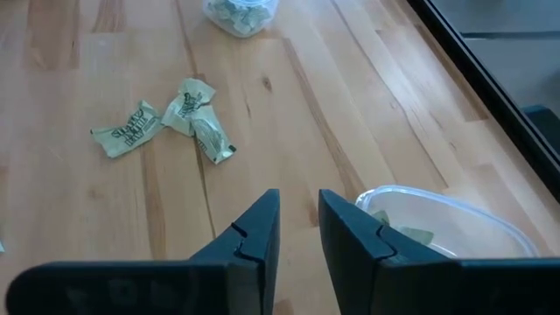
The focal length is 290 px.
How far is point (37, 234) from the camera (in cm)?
18.8
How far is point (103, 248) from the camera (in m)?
0.193
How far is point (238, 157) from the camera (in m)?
0.249
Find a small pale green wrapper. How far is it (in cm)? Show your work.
Pixel: (119, 139)
Opposite edges: (102, 145), (157, 113)
Span in the image = sqrt((157 - 102)^2 + (145 - 113)^2) = 64 px
Real span: about 5.0 cm
Depth = focal length * real span / span in the image = 290 * 5.0 / 64 = 22.7 cm
